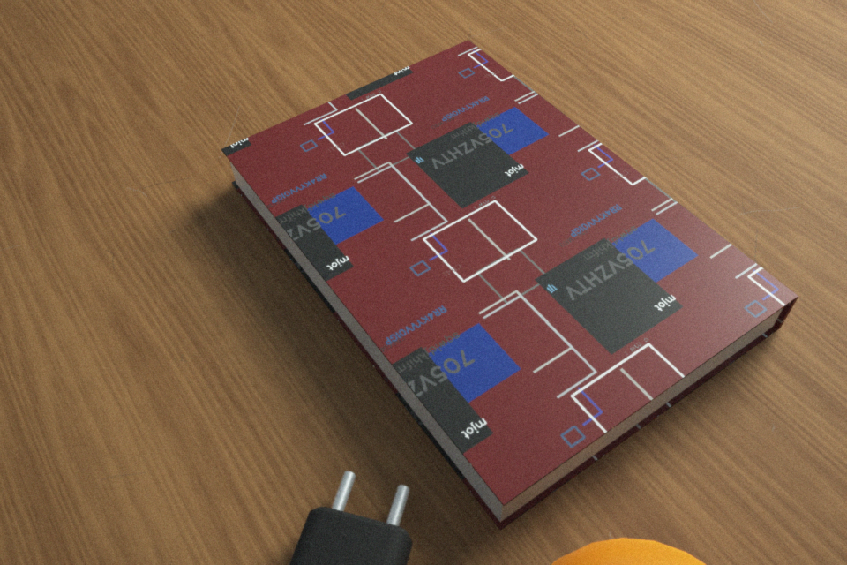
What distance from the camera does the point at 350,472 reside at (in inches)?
10.09

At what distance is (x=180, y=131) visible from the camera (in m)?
0.384

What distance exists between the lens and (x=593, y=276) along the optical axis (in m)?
0.290

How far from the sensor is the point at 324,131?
0.348 metres

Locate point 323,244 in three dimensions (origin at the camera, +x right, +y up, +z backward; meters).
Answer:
(-0.040, 0.015, -0.305)

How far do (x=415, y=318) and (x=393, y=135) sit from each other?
102 mm

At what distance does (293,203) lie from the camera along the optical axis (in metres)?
0.320

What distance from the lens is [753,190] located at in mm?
346

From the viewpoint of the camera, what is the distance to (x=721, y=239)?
0.300 m

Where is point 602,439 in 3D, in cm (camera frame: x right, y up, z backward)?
(6.1, -5.3, -26.0)

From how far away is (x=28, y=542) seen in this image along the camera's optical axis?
25.5 cm

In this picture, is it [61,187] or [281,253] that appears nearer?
[281,253]

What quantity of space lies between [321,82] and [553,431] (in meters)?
0.239

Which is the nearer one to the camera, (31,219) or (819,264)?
(819,264)

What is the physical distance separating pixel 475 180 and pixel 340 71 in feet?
0.424

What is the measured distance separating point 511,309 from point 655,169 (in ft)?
0.406

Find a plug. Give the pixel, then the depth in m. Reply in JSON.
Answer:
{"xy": [353, 533], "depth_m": 0.238}

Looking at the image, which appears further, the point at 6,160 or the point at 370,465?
the point at 6,160
